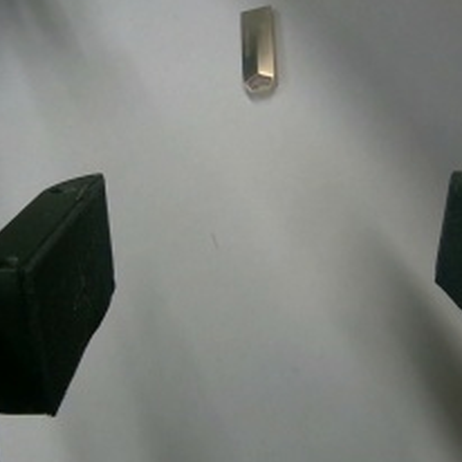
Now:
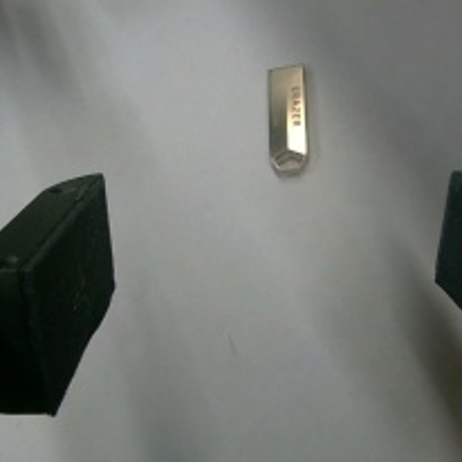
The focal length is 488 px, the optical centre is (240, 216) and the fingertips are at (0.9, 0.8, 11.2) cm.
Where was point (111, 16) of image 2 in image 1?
out of view
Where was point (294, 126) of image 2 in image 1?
[264, 55]
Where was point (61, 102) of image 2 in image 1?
[63, 59]
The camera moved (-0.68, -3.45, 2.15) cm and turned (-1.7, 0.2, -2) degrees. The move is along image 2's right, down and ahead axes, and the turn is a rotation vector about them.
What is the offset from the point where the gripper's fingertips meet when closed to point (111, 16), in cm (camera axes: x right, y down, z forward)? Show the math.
Same point in image 1: out of view, so can't triangulate
Depth by eye: about 19.6 cm
Right of the camera = (x - centre x) * depth / focal length = (111 - 240) * 19.6 / 488 = -5.2 cm
Down from the camera = (y - centre y) * depth / focal length = (16 - 216) * 19.6 / 488 = -8.0 cm
From the fingertips = (right, down, depth) - fingertips = (-5.2, -8.0, 19.6) - (0.9, 0.8, 11.2) = (-6.1, -8.8, 8.4) cm
Is that point where the fingertips would close? no
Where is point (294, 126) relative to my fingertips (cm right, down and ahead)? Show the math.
Same point in image 1: (264, 55)
Lens distortion: small
Corrected for the turn = (264, 55) rotated by (1.7, -0.2, 2) degrees = (268, 40)
Parallax in y = 40 - 126 = -86 px
Pixels from centre = 40 - 216 = -176 px
Depth = (focal length * move down - pixels from centre * move ahead) / parallax = (488 * (-3.45) - (-176) * 2.15) / (-86) = (-1683.6 - (-378.4)) / (-86) = -1305.2 / (-86) = 15.2 cm
Right of the camera = (x - centre x) * depth / focal length = (294 - 240) * 15.2 / 488 = 1.7 cm
Down from the camera = (y - centre y) * depth / focal length = (126 - 216) * 15.2 / 488 = -2.8 cm
From the fingertips = (right, down, depth) - fingertips = (1.7, -2.8, 15.2) - (0.9, 0.8, 11.2) = (0.8, -3.6, 4.0) cm
Is that point where the fingertips would close? no
